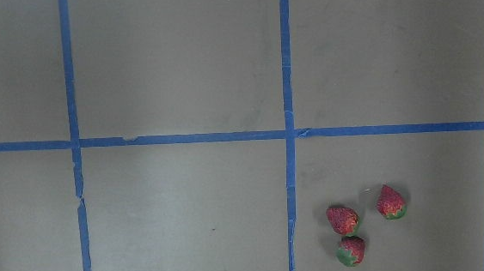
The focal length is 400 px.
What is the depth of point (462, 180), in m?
0.470
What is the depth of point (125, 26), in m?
0.436
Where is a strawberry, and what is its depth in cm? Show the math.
Location: (392, 205)
Edges: (380, 195), (402, 214)
Span in the image = √((402 - 380)² + (214 - 195)²) = 29 px
Actual span ≈ 3.2 cm
Depth = focal length · actual span / span in the image = 400 · 3.2 / 29 = 44.1 cm
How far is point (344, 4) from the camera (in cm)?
43.9
